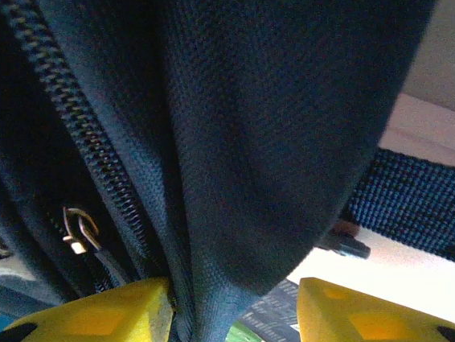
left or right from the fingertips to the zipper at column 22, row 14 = left
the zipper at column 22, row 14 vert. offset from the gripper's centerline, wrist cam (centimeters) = up: 7.4
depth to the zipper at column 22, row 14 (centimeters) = 5.9
